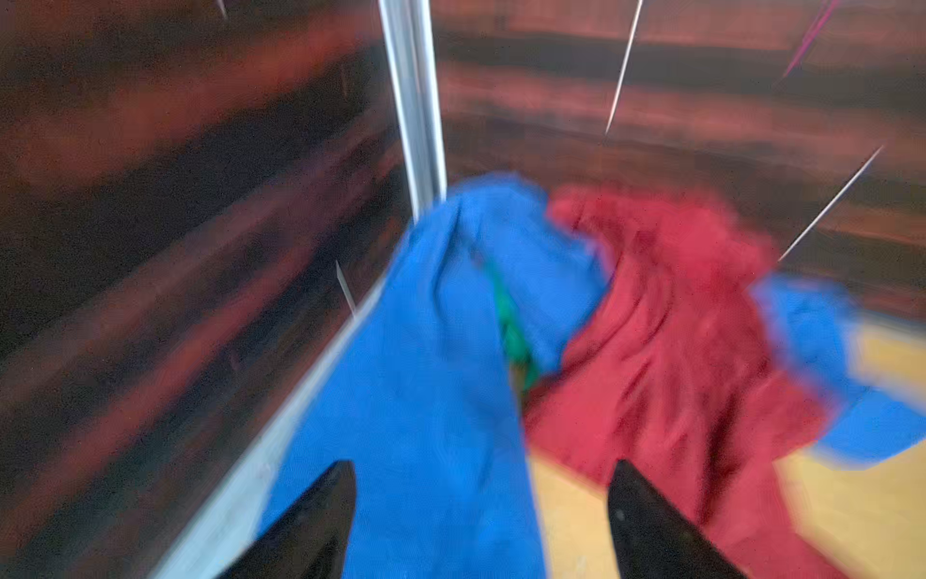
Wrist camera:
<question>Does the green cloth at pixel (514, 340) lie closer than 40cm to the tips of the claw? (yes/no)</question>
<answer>Yes.</answer>
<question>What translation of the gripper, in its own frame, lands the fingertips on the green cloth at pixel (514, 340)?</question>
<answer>4.9cm right, 9.7cm down, 20.2cm forward.</answer>
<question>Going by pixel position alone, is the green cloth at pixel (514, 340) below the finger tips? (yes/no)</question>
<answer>No.</answer>
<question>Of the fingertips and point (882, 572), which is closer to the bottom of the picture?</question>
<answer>Point (882, 572).</answer>
